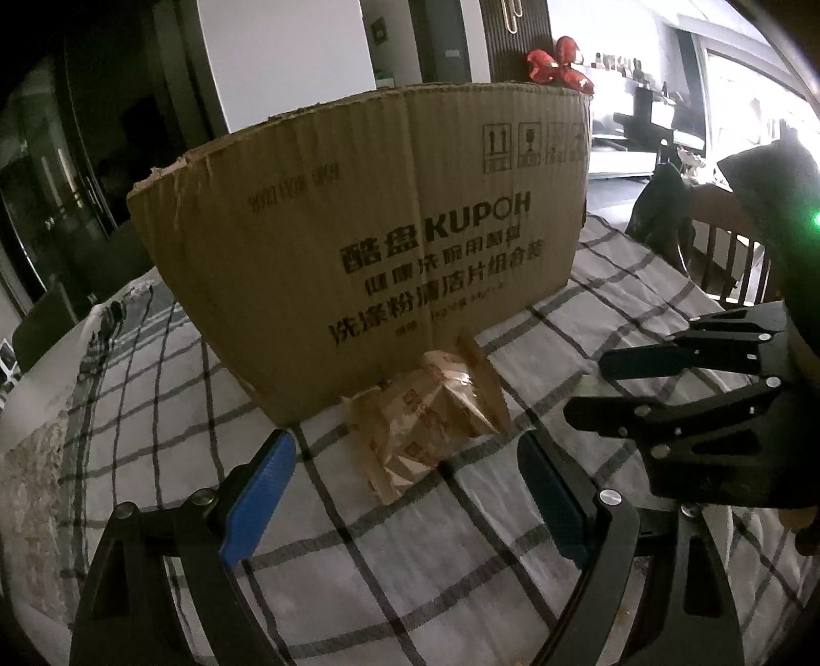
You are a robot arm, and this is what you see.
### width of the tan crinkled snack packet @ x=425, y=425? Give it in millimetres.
I'd say 45 millimetres.

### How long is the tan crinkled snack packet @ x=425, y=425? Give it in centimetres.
close to 7.8 centimetres

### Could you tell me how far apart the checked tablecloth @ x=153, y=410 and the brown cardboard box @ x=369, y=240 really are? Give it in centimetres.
About 23.2 centimetres apart.

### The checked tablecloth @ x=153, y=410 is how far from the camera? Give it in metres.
0.197 metres or so.

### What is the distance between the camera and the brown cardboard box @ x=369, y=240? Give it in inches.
The brown cardboard box @ x=369, y=240 sits about 4.6 inches away.

